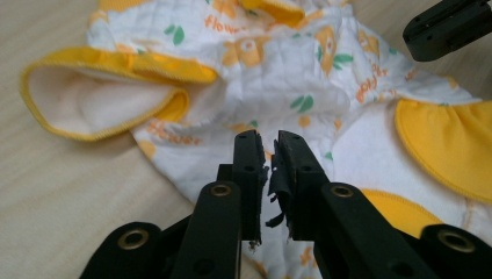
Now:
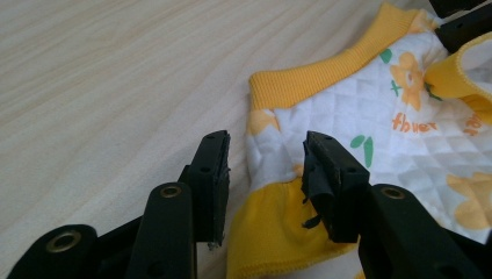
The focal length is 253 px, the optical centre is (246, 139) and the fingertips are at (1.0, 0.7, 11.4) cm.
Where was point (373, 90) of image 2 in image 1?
out of view
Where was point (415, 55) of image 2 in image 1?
out of view
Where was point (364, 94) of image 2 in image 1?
[180, 1]
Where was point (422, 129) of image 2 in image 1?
[235, 31]
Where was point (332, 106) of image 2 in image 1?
[153, 8]
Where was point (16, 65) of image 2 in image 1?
out of view
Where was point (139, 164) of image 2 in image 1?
out of view
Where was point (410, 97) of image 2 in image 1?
[223, 8]
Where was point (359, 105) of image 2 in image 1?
[174, 7]
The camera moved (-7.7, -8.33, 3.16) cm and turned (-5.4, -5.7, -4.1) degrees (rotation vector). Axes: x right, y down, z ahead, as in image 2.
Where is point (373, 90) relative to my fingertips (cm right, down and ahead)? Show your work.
Match in image 1: out of view, so can't triangulate
Depth by eye ≈ 12.3 cm
Right of the camera = (x - centre x) * depth / focal length = (373 - 246) * 12.3 / 253 = 6.2 cm
Down from the camera = (y - centre y) * depth / focal length = (90 - 139) * 12.3 / 253 = -2.4 cm
Offset = (right, down, depth) - fingertips = (6.2, -2.4, 12.3) - (1.0, 0.7, 11.4) = (5.2, -3.1, 0.9) cm
Between the fingers? no
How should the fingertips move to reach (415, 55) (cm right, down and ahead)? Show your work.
Match in image 1: out of view, so can't triangulate
Depth by eye ≈ 13.4 cm
Right of the camera ≈ 9.1 cm
Down from the camera ≈ -4.5 cm
Offset = (right, down, depth) - fingertips = (9.1, -4.5, 13.4) - (1.0, 0.7, 11.4) = (8.1, -5.2, 2.0) cm
Between the fingers? no
